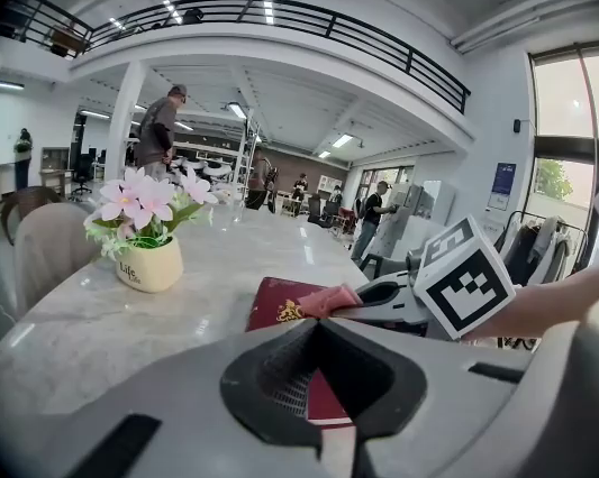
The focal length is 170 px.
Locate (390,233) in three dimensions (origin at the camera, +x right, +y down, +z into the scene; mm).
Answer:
(1828, -98, 3129)

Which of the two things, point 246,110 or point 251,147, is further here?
point 246,110

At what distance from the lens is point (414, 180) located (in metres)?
3.197

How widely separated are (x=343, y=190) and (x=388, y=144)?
6.006 ft

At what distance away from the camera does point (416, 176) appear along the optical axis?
313.7cm

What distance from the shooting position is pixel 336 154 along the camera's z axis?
4.704m

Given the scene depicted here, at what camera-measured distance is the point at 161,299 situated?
0.234 m

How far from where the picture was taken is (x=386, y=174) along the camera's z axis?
4155mm

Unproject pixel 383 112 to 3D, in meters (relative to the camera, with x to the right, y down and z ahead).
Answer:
(1.459, -2.256, 2.362)

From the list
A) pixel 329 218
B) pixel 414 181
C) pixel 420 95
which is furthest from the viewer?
pixel 329 218

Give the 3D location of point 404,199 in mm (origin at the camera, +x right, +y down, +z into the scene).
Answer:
(2041, -786, 2920)

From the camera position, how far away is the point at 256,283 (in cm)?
35.4

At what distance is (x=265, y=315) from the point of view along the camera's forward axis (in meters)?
0.217

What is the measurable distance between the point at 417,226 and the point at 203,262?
3012 millimetres

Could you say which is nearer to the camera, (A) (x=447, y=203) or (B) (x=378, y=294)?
(B) (x=378, y=294)

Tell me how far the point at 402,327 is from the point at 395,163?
16.111ft

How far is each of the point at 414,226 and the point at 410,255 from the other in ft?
9.771

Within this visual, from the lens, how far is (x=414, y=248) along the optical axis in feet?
7.931

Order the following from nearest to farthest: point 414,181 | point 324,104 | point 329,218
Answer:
point 324,104 → point 414,181 → point 329,218

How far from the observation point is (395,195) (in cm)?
320.8

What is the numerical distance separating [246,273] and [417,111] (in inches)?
112.91

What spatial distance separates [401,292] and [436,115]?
10.133 feet

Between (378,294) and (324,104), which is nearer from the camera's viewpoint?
(378,294)
